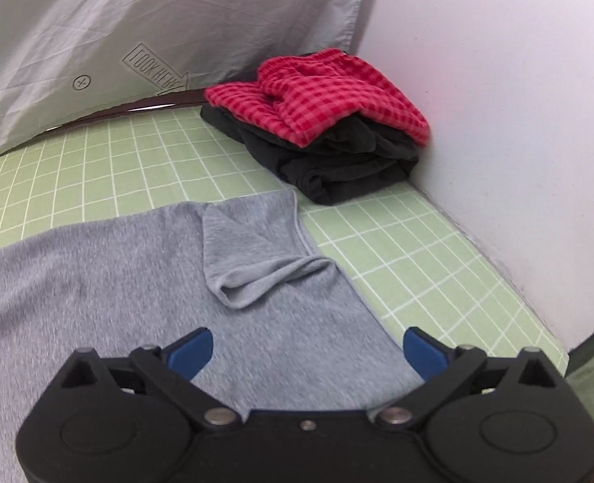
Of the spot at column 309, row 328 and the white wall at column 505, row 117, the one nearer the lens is the spot at column 309, row 328.
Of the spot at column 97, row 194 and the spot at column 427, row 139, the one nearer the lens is the spot at column 97, row 194.
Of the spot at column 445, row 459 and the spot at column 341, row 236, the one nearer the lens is the spot at column 445, row 459.
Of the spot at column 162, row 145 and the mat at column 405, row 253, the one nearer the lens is the mat at column 405, row 253.
